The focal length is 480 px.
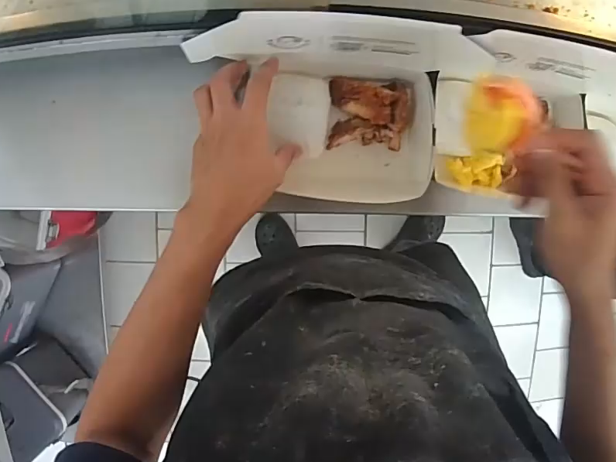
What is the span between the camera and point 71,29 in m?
0.366

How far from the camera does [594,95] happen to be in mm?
520

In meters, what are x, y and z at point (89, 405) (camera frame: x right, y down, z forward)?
(-0.185, 0.150, 0.356)

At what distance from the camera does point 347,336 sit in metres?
0.343

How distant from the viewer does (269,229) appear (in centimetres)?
129.0

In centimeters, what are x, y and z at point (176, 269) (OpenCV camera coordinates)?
(-11.0, 3.3, 38.9)

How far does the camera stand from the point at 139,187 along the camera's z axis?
520 mm

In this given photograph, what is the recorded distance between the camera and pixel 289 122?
46.5cm

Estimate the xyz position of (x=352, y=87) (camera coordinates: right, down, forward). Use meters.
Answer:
(0.048, -0.153, 0.493)

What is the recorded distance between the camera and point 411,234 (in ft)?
4.174

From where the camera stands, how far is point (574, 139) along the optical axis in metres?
0.300

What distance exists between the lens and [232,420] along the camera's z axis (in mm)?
276
